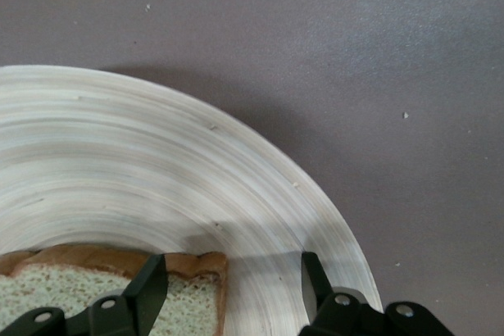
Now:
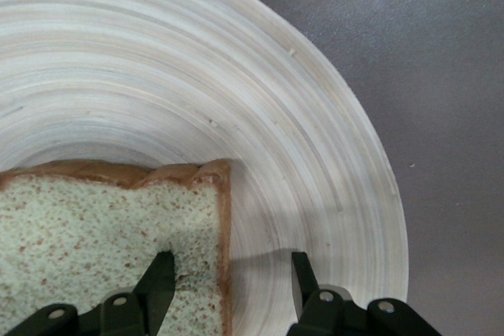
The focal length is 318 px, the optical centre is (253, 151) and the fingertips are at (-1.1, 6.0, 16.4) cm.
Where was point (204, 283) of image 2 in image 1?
out of view
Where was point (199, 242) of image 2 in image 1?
[196, 331]
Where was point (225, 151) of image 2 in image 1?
[228, 249]
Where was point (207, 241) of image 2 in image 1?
[204, 331]
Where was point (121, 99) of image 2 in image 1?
[136, 199]
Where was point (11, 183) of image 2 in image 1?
[23, 270]
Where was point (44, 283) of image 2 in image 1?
out of view
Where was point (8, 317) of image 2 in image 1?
out of view
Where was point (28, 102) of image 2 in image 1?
[48, 195]
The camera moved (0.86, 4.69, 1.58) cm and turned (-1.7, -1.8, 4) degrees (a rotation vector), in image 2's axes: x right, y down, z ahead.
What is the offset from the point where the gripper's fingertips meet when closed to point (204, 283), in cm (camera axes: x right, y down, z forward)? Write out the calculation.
Same point in image 1: out of view, so can't triangulate
Depth ≈ 15.3 cm
Right of the camera = (x - centre x) · depth / focal length = (204 - 253) · 15.3 / 318 = -2.4 cm
Down from the camera = (y - centre y) · depth / focal length = (283 - 151) · 15.3 / 318 = 6.4 cm
From the fingertips = (right, down, depth) - fingertips = (-2.4, 6.4, 15.3) - (-1.1, 6.0, 16.4) = (-1.3, 0.4, -1.1) cm
Between the fingers? yes
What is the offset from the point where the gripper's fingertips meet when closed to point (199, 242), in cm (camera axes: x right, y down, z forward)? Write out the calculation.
Same point in image 1: (196, 331)
Lens distortion: small
Without the rotation = (196, 331) rotated by (1.7, 1.8, -4) degrees = (219, 321)
Parallax in y = 321 - 242 = 79 px
Pixels from centre = 321 - 151 = 170 px
Depth = (focal length · move down - pixels from centre · move ahead) / parallax = (318 · 4.69 - 170 · 1.58) / 79 = (1491.42 - 268.6) / 79 = 1222.82 / 79 = 15.5 cm
Right of the camera = (x - centre x) · depth / focal length = (199 - 253) · 15.5 / 318 = -2.6 cm
Down from the camera = (y - centre y) · depth / focal length = (242 - 151) · 15.5 / 318 = 4.4 cm
From the fingertips = (right, down, depth) - fingertips = (-2.6, 4.4, 15.5) - (-1.1, 6.0, 16.4) = (-1.5, -1.6, -0.9) cm
Between the fingers? maybe
